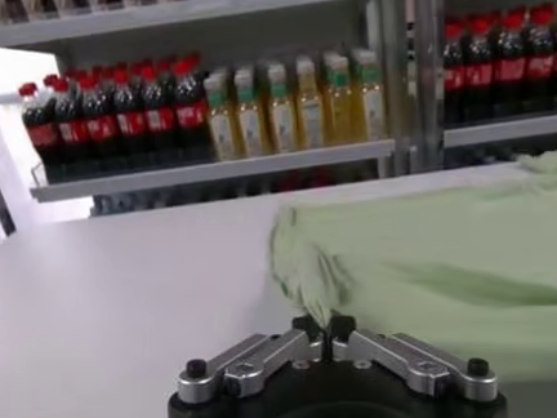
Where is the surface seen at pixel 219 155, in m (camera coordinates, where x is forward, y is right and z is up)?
(1.055, -0.143, 0.131)

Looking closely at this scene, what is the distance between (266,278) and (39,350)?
187mm

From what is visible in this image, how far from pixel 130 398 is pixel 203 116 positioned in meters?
0.83

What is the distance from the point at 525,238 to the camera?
0.37 m

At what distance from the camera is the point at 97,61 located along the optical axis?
1.29 m

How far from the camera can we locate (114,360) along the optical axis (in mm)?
309

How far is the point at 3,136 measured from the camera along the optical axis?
1686 mm

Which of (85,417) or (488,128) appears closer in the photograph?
(85,417)

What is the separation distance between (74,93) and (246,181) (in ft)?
1.68

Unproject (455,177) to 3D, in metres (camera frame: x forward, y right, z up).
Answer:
(0.538, 0.230, 0.041)

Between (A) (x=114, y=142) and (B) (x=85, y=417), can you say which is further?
(A) (x=114, y=142)

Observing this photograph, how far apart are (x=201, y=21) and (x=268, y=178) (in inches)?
19.13

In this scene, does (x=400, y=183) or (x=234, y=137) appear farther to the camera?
(x=234, y=137)

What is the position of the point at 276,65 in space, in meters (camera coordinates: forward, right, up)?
(1.079, -0.004, 0.363)

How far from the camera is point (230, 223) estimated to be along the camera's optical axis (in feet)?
1.67

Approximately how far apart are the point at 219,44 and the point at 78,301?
40.73 inches

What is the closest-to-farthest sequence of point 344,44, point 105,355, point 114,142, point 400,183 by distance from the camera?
point 105,355 → point 400,183 → point 114,142 → point 344,44

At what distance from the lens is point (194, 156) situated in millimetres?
1064

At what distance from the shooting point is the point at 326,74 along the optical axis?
40.39 inches

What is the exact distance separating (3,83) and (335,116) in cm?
127.7

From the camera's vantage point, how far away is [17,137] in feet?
5.40

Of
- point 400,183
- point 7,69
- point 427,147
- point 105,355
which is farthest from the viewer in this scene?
point 7,69

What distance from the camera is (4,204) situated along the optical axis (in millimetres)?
1009
